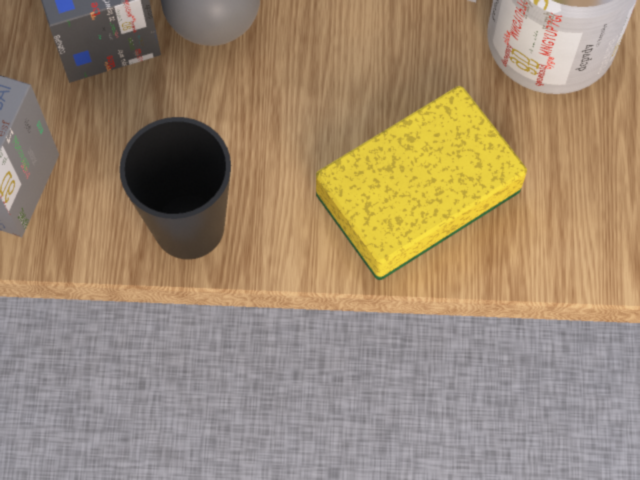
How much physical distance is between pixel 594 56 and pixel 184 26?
266 mm

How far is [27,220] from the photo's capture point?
93.4 cm

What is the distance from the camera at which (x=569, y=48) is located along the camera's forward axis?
0.907m

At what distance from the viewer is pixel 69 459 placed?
1566 mm

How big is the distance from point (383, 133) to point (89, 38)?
199mm

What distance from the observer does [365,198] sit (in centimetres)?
90.7

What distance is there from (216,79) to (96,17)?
3.97 inches

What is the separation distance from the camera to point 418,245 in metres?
0.906

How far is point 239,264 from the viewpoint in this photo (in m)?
0.928

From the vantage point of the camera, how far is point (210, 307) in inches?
64.11

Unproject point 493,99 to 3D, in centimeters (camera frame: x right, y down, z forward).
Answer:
(11.7, -9.4, 97.0)

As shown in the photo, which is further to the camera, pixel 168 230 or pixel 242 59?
pixel 242 59

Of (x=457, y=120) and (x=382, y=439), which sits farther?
(x=382, y=439)

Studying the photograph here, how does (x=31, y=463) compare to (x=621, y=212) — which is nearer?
(x=621, y=212)

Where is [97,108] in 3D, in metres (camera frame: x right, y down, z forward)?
(-0.149, -0.088, 0.968)

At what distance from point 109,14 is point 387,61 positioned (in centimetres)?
19.2

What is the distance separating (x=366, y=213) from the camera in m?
0.904
